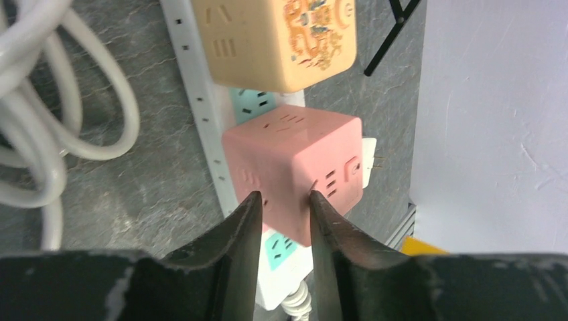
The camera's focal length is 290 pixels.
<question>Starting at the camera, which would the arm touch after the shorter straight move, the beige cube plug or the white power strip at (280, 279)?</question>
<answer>The beige cube plug.</answer>
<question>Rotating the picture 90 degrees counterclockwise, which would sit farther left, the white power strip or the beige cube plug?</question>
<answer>The beige cube plug.</answer>
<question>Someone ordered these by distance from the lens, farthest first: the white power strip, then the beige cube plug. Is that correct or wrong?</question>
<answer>Correct.</answer>
